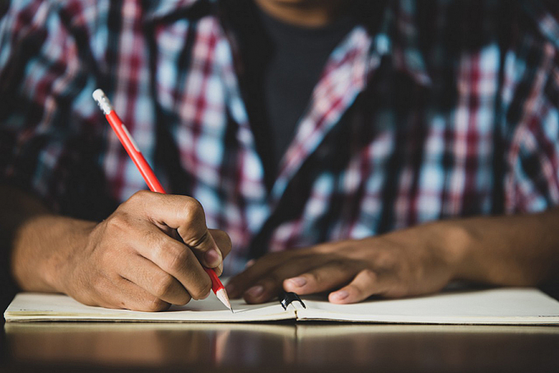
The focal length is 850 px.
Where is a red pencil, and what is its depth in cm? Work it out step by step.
Position in the image: (147, 174)
Endpoints: (95, 90), (231, 311)
Size in pixels = sqrt((231 - 95)**2 + (311 - 90)**2) = 259 px
Physical size ~ 17.5 cm
Depth = focal length * physical size / size in pixels = 850 * 17.5 / 259 = 57.4 cm
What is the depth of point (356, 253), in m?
0.642
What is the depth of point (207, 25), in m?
0.823
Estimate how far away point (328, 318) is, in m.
0.525
